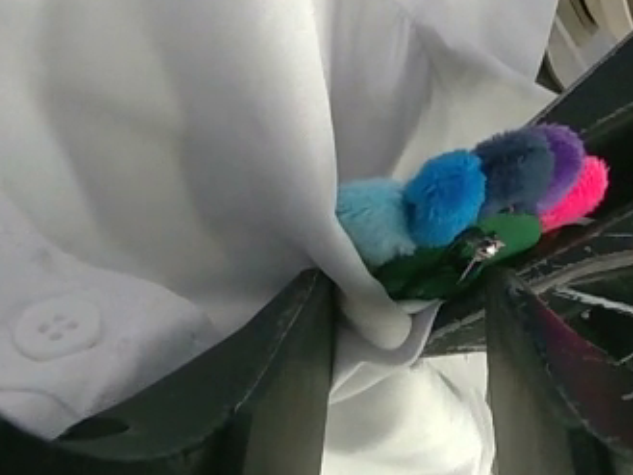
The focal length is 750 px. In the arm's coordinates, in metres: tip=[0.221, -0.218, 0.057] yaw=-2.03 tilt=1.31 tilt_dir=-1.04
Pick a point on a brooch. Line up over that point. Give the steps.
Brooch: at (480, 191)
Where the gripper would land: (274, 280)
Error right in the image: about -0.009 m (measured parallel to the ground, though from here the point appears right of the landing spot)
Error up in the image: about 0.017 m
Image right, in the arm's axes = (cos(yaw), sin(yaw)) = (cos(-2.03), sin(-2.03)) = (-0.443, -0.896)
Image up, in the arm's axes = (-sin(yaw), cos(yaw)) = (0.896, -0.443)
Move = error right * image right + error up * image up = -0.009 * (-0.443, -0.896) + 0.017 * (0.896, -0.443) = (0.019, 0.001) m
Goal = tip + move = (0.221, -0.218) + (0.019, 0.001) = (0.240, -0.217) m
Length of the move = sqrt(0.019^2 + 0.001^2) = 0.019 m
Lined up before the move (within 0.02 m)? 0.019 < 0.02, so yes
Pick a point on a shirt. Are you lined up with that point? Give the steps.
Shirt: at (66, 14)
Where the gripper would land: (274, 280)
Error right in the image: about -0.054 m
Error up in the image: about 0.045 m
Image right, in the arm's axes = (cos(yaw), sin(yaw)) = (cos(-2.03), sin(-2.03)) = (-0.443, -0.896)
Image up, in the arm's axes = (-sin(yaw), cos(yaw)) = (0.896, -0.443)
Move = error right * image right + error up * image up = -0.054 * (-0.443, -0.896) + 0.045 * (0.896, -0.443) = (0.064, 0.028) m
Goal = tip + move = (0.221, -0.218) + (0.064, 0.028) = (0.285, -0.190) m
Length of the move = sqrt(0.064^2 + 0.028^2) = 0.070 m
Lined up (within 0.02 m)? 0.070 >= 0.02, so no
